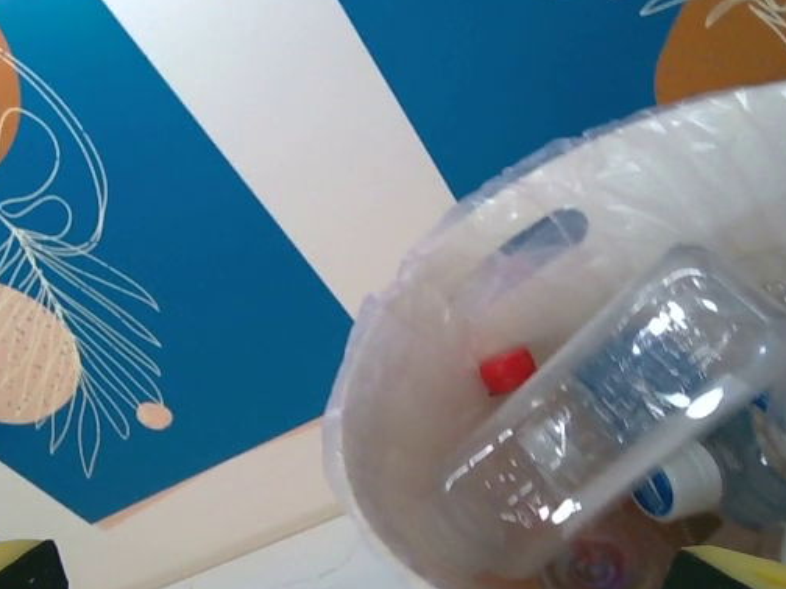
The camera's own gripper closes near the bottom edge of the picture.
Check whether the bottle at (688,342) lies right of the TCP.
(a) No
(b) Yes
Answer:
(b) Yes
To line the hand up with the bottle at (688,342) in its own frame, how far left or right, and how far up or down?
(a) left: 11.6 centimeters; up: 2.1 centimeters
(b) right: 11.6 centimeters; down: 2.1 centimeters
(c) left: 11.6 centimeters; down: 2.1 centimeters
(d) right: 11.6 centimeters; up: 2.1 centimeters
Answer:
(b) right: 11.6 centimeters; down: 2.1 centimeters
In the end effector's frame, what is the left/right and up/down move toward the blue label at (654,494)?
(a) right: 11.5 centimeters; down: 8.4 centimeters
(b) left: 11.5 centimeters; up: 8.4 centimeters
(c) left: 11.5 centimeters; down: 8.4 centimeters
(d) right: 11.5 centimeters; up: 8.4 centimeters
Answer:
(a) right: 11.5 centimeters; down: 8.4 centimeters
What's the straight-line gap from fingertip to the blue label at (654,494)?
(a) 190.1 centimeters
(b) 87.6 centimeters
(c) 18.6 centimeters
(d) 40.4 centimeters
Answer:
(c) 18.6 centimeters
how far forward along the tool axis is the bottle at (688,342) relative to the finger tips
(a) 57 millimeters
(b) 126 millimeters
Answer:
(b) 126 millimeters
